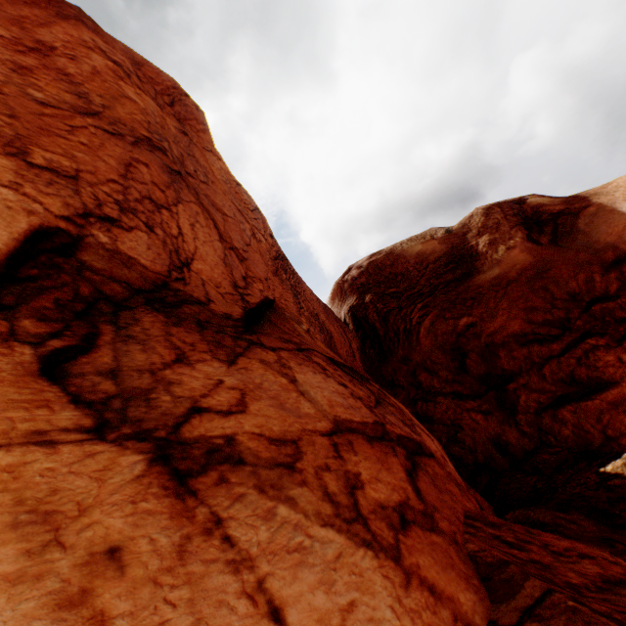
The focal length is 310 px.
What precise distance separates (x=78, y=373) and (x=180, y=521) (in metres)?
1.57

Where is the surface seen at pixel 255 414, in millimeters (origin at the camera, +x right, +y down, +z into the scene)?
(-542, 958, 2963)

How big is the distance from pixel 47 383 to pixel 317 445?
7.27ft

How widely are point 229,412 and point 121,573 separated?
4.54ft

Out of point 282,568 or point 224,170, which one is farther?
point 224,170

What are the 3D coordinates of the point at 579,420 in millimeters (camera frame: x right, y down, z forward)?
(7910, 3179, 9289)

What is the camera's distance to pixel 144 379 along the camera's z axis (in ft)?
9.18

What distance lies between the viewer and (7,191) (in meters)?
3.38

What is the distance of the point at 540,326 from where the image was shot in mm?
10289

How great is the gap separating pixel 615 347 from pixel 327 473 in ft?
35.3

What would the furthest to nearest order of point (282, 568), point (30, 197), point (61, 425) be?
1. point (30, 197)
2. point (61, 425)
3. point (282, 568)

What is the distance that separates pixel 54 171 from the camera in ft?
13.1

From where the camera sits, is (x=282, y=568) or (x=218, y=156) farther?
(x=218, y=156)

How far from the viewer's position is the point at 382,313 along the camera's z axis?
13.8 m

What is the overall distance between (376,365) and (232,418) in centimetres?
1117

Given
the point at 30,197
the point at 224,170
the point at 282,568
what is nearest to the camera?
the point at 282,568

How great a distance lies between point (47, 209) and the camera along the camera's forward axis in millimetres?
3613

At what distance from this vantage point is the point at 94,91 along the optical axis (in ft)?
19.6

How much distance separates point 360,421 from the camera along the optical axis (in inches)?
147

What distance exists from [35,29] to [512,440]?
1572 cm

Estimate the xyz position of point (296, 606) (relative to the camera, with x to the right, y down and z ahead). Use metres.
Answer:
(-0.08, 1.55, 1.65)

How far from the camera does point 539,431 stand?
9789mm
